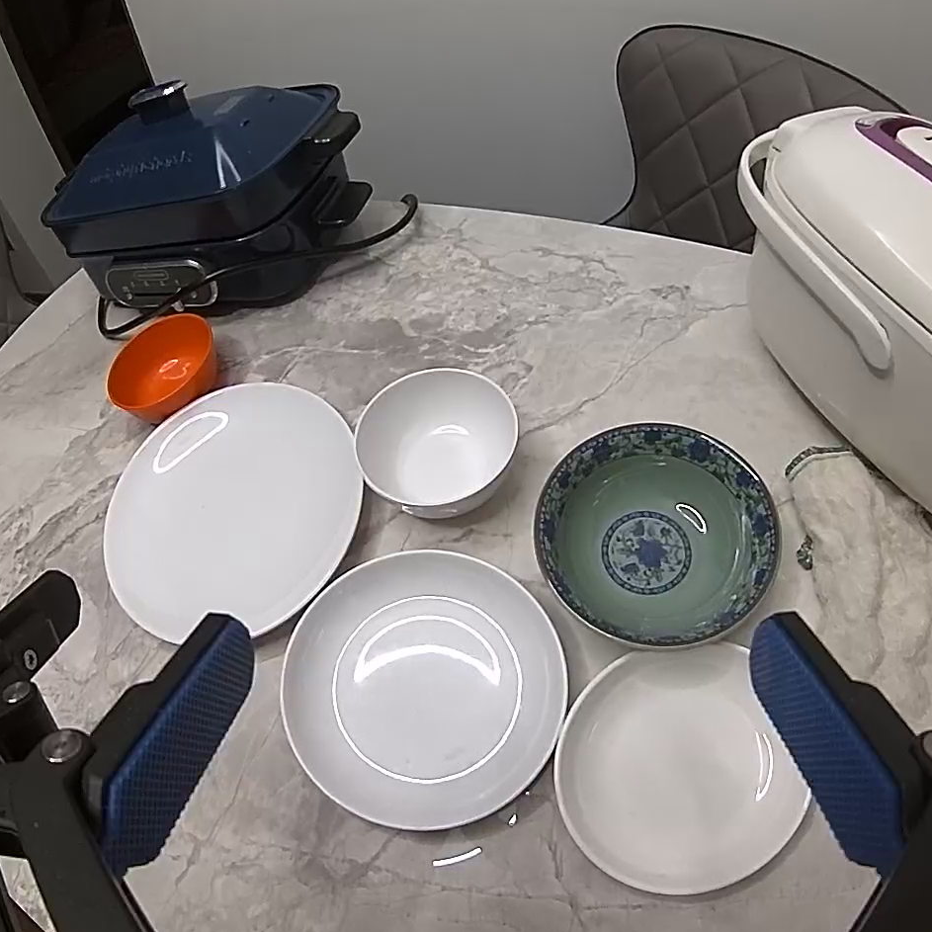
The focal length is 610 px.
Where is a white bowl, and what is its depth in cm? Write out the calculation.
Position in the image: (439, 452)
Edge pixels: (372, 399), (502, 479)
Size in pixels = √((502 − 372)² + (479 − 399)²) = 153 px
Actual size ≈ 10.4 cm
Depth = focal length × actual size / size in pixels = 610 × 10.4 / 153 = 41.5 cm
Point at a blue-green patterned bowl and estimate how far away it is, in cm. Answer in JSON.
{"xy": [656, 536], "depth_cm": 37.4}
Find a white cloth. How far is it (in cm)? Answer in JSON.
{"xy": [903, 590], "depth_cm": 31.3}
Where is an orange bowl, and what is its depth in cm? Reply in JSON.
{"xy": [162, 365], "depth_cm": 49.0}
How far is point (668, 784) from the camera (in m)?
0.291
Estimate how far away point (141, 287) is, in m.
0.510
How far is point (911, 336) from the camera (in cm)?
26.7
